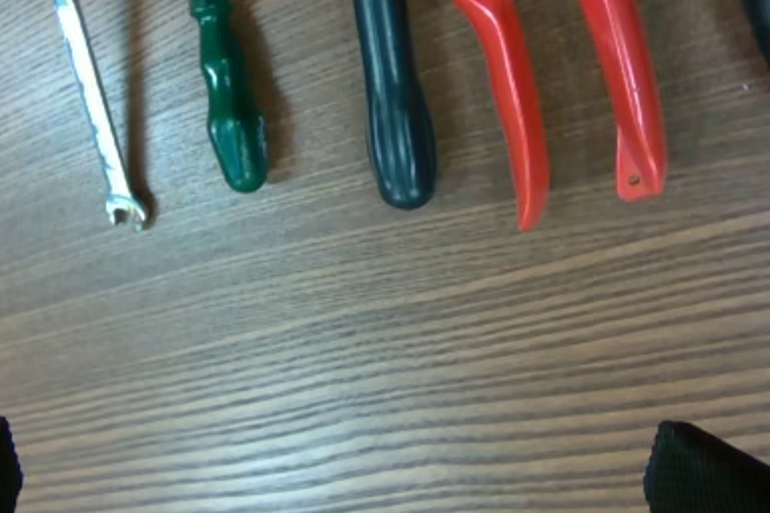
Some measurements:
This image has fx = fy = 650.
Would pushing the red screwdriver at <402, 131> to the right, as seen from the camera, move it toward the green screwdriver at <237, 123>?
No.
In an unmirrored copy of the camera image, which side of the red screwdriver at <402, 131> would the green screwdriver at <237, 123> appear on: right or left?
Left.
